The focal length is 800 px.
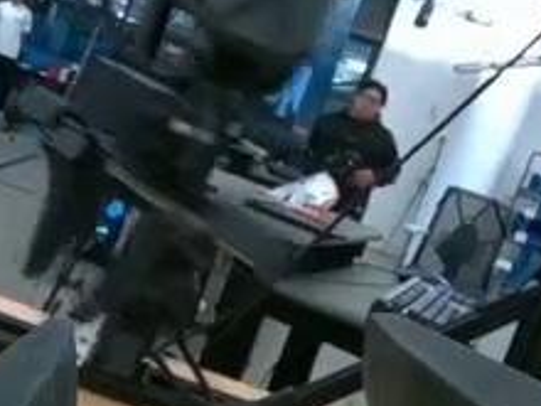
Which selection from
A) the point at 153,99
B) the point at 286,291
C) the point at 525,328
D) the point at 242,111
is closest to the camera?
the point at 153,99

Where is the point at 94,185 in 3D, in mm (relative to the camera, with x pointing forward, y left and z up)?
(466, 106, 10)

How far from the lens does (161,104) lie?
39.1cm

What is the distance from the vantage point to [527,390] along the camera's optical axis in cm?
8.3

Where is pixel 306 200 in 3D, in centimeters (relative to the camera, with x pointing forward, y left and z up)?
(143.8, -5.6, 0.4)

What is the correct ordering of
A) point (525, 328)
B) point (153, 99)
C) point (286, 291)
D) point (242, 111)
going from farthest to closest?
point (286, 291)
point (525, 328)
point (242, 111)
point (153, 99)

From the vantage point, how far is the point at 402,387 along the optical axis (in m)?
0.096

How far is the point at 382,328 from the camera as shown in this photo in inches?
4.06

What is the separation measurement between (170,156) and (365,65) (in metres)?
4.799

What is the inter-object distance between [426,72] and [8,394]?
17.134ft

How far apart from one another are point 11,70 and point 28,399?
563.5 centimetres

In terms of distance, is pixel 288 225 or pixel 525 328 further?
pixel 288 225

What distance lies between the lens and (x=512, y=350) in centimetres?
77.7

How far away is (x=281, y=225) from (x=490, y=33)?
4179 mm

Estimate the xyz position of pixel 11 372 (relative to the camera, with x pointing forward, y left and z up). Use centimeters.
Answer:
(8.2, 2.8, -1.8)

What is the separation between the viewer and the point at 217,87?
1.443 feet

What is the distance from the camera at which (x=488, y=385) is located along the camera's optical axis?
84 millimetres

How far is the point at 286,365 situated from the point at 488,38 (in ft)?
13.840

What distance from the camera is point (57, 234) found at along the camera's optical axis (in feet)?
1.514

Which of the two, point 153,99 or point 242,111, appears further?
point 242,111

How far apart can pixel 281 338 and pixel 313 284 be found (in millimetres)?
108

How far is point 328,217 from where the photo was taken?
1.343m
